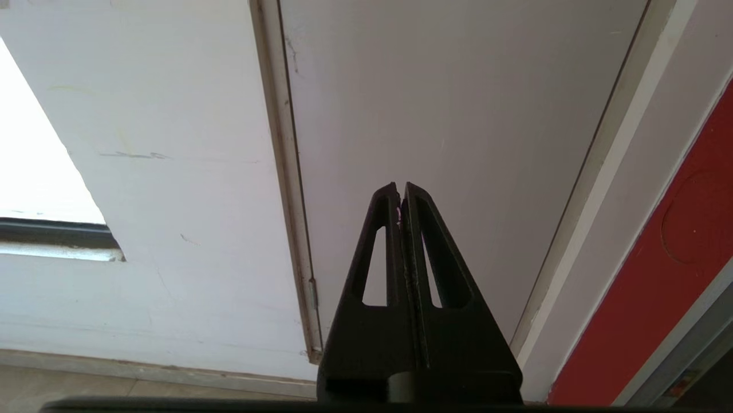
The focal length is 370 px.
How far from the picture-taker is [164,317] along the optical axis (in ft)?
3.387

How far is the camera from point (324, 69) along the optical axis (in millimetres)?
602

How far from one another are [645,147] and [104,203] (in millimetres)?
1022

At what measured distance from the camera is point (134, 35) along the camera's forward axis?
573mm

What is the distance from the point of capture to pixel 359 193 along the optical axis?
74.0 centimetres

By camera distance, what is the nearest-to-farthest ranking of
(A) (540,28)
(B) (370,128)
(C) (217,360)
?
(A) (540,28) → (B) (370,128) → (C) (217,360)

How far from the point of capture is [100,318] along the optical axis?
3.534 feet

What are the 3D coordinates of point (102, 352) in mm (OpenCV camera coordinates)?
(-854, 450, 1200)

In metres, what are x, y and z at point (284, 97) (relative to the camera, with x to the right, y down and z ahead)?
(-0.141, -0.197, 0.638)

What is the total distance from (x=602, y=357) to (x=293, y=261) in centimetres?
68.4

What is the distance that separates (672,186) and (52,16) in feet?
3.308

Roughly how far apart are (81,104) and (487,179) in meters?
0.738

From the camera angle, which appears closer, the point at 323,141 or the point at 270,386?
the point at 323,141

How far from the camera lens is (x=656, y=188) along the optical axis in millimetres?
615

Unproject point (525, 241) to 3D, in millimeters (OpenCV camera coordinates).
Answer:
(325, 58, 766)

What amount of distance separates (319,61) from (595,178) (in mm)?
517

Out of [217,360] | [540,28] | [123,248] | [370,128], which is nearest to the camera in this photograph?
[540,28]

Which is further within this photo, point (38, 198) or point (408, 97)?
point (38, 198)

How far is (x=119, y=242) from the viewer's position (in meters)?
0.864

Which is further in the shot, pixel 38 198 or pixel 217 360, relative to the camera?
pixel 217 360

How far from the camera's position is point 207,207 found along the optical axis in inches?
30.32

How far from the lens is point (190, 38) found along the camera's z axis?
0.566 m

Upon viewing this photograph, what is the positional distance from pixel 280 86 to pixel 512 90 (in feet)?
1.237
